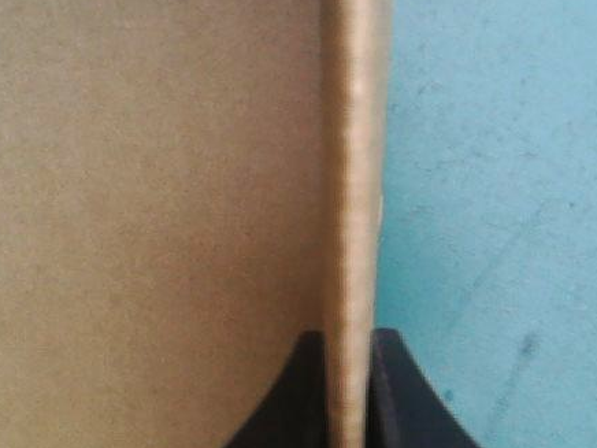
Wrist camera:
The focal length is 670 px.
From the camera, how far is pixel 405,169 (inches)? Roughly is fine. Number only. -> 11
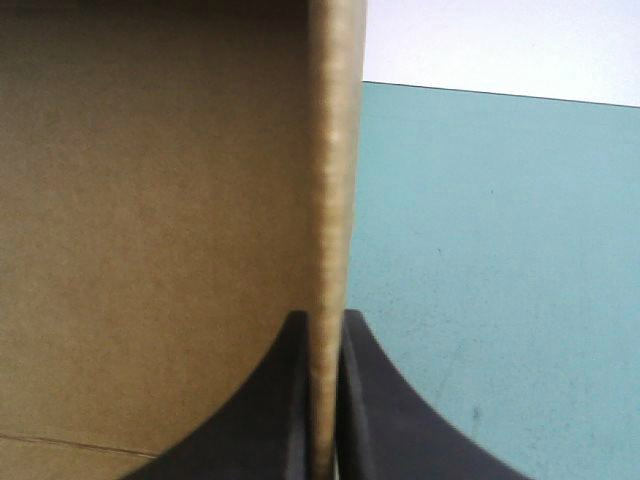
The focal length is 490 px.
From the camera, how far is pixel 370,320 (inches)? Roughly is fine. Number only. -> 17
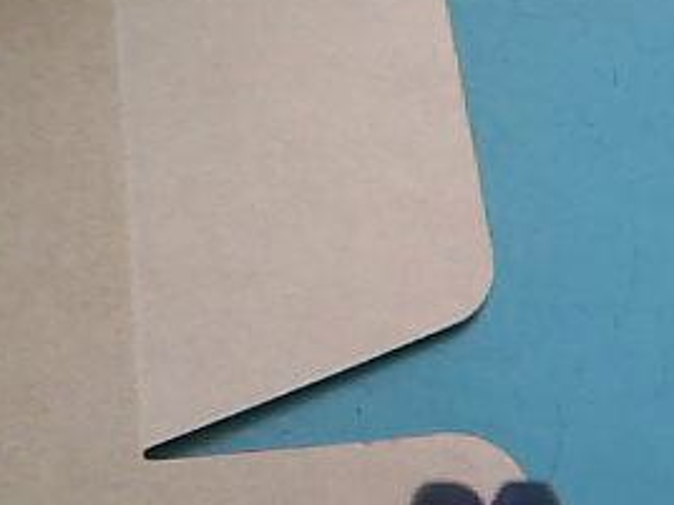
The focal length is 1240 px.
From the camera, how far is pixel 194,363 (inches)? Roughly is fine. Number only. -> 13
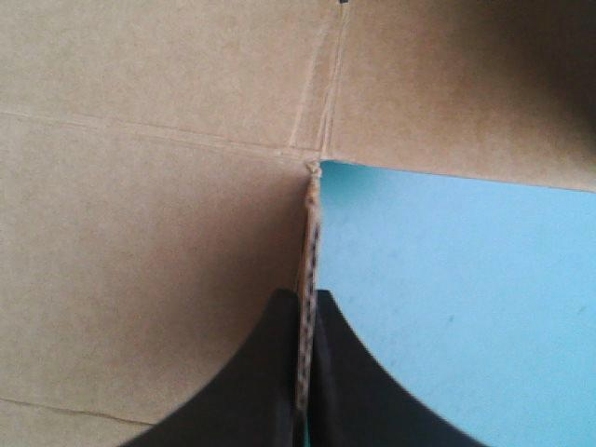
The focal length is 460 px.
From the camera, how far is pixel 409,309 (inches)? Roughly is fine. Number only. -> 11
